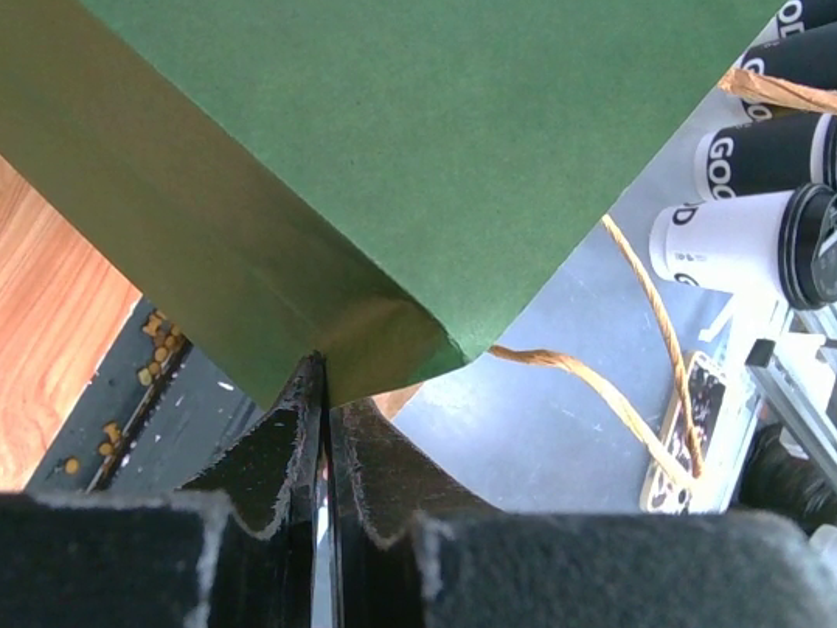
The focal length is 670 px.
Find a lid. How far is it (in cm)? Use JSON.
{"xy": [816, 238], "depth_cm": 44.4}
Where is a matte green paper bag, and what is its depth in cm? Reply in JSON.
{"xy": [336, 103], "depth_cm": 9.9}
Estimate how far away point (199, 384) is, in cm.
33.5
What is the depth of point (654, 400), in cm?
56.6
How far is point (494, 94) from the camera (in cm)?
10.3
